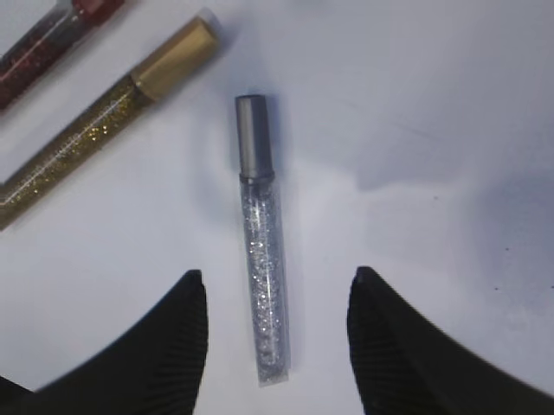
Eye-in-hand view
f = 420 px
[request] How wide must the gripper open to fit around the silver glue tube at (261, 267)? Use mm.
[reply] 16 mm
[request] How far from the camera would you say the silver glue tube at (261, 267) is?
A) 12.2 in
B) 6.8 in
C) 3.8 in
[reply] B)
